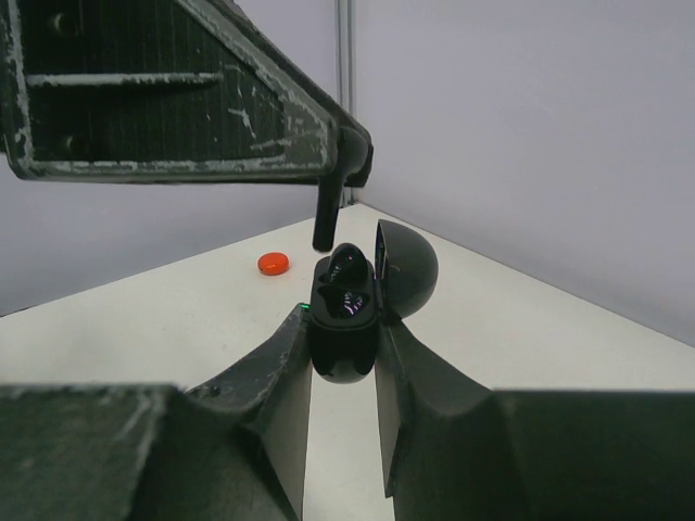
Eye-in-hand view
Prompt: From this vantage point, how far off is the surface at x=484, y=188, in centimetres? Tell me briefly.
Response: Approximately 70 centimeters.

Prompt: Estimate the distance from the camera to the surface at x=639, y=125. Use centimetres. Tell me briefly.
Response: Close to 50 centimeters.

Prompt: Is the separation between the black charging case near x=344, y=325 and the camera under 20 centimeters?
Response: yes

